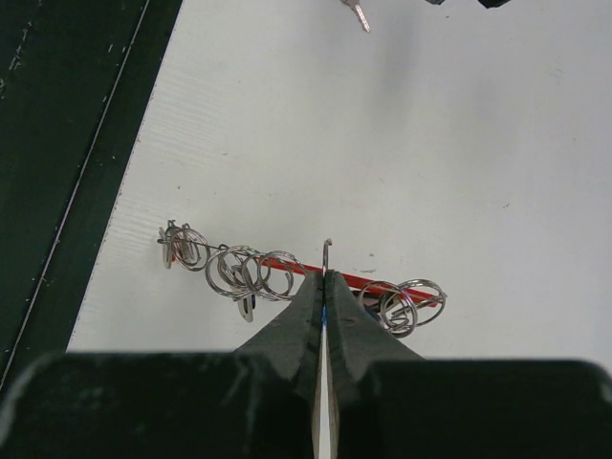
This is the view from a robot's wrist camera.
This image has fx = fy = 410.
Is the spot at (x=353, y=154) less than 27 centimeters from the camera?
No
For the spot at (x=190, y=82) and the spot at (x=397, y=102), which is farther from the camera?
spot at (x=397, y=102)
How far is the spot at (x=18, y=279) from where the picture was taken in centimeters?
29.7
What depth does the camera see the spot at (x=486, y=129) at in centimeters?
49.1
